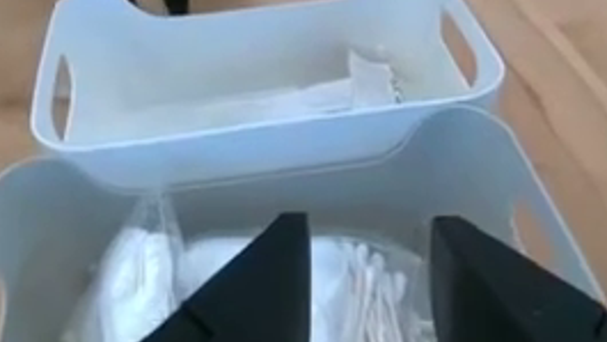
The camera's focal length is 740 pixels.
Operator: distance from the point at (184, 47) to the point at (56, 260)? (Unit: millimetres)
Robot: roughly 158mm
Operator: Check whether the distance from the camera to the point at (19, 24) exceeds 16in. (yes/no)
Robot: yes
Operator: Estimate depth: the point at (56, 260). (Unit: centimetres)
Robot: About 29.2cm from the camera.
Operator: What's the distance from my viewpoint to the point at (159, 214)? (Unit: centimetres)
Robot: The depth is 27.8cm.
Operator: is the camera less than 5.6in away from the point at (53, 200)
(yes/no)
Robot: no
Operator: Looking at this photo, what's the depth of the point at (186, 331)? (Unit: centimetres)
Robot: That's 7.0cm.
